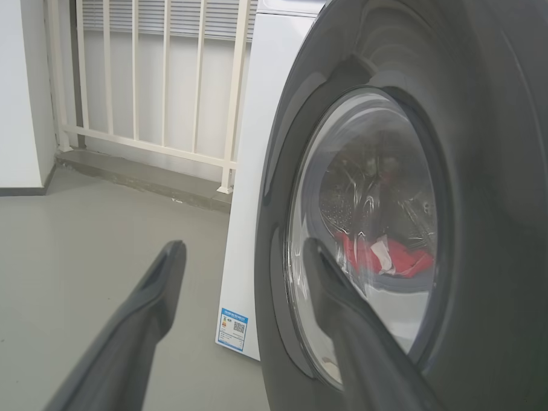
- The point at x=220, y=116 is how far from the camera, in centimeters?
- Estimated at 140cm.
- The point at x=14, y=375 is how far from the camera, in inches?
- 21in, roughly.
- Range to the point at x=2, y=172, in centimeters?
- Around 130cm.
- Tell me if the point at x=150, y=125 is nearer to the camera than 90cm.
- No.
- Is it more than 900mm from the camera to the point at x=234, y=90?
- Yes.
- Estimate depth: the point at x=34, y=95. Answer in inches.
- That's 51in.
